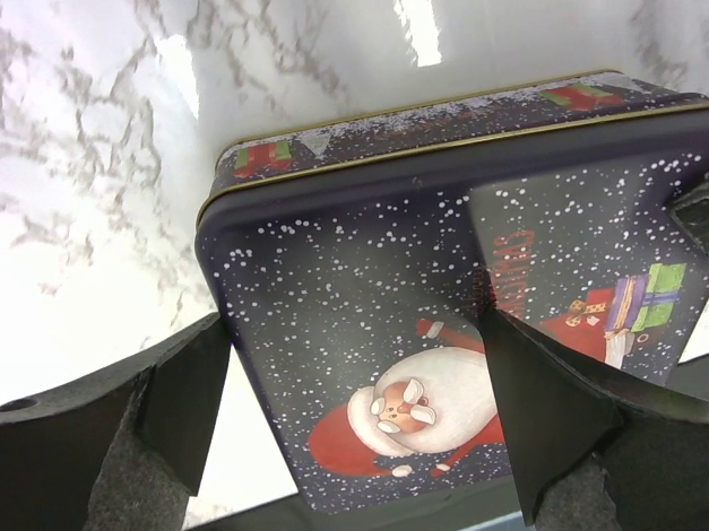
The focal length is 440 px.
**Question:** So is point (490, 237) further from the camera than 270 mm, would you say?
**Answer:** nope

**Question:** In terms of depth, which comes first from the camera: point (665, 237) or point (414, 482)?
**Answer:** point (665, 237)

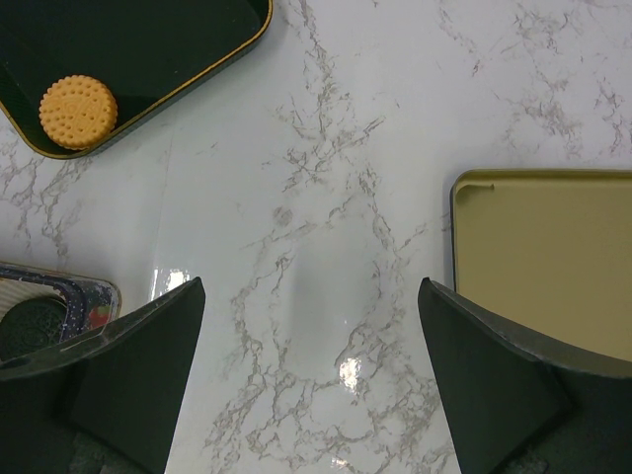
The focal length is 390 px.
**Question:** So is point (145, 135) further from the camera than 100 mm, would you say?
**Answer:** yep

